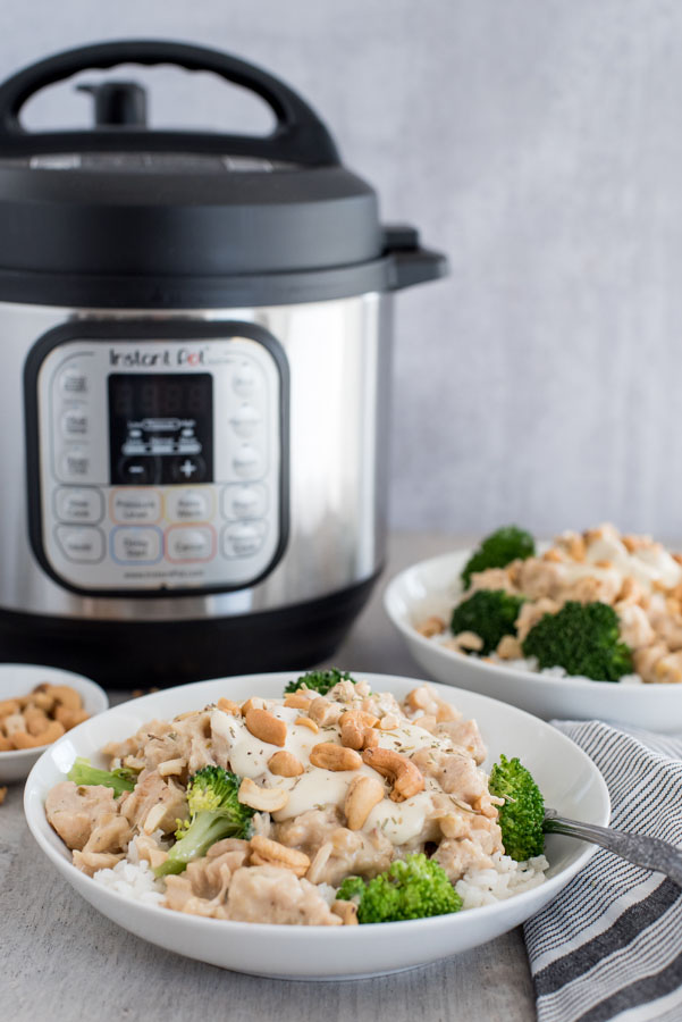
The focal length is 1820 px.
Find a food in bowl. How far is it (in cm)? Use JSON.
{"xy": [308, 811], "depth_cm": 71.4}
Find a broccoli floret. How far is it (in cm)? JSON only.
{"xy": [403, 891], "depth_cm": 68.2}
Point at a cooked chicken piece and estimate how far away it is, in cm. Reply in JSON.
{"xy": [277, 898], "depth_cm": 67.2}
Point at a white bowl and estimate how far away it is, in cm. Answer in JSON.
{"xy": [328, 944], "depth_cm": 65.6}
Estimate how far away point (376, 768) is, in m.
0.733
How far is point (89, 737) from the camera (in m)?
0.820
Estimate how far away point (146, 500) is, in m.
0.915
